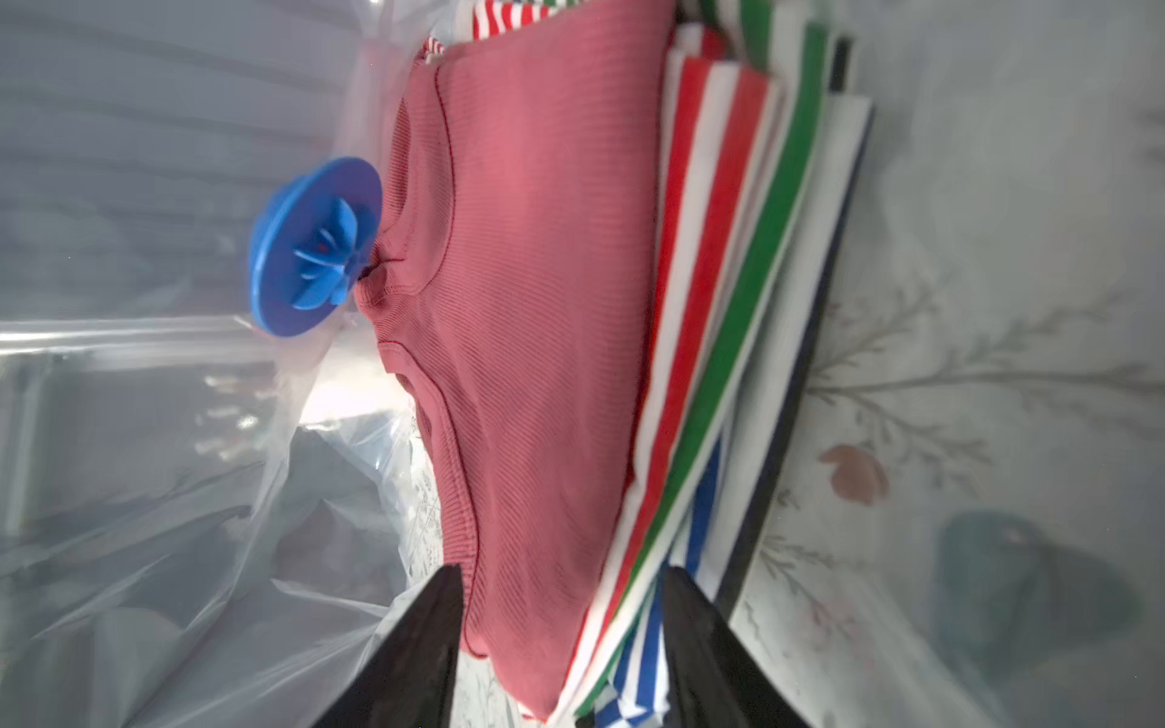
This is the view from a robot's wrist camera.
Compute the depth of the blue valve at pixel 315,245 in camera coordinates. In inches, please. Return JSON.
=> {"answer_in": 4.2}
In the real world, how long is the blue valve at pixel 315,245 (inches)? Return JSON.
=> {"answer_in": 1.9}
